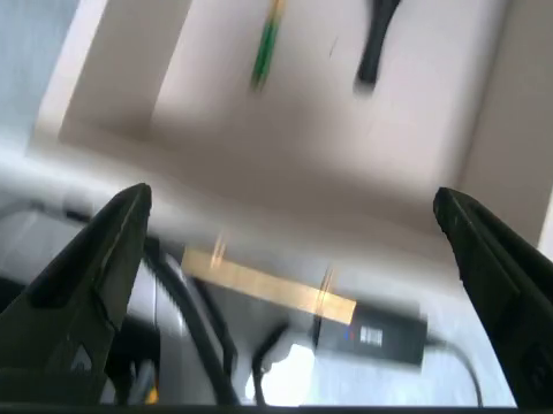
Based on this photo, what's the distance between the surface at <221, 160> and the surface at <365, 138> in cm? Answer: It's about 15.1 centimeters.
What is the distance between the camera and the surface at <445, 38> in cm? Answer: Depth: 40.8 centimeters.
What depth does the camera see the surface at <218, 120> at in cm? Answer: It's roughly 38.7 centimeters from the lens.
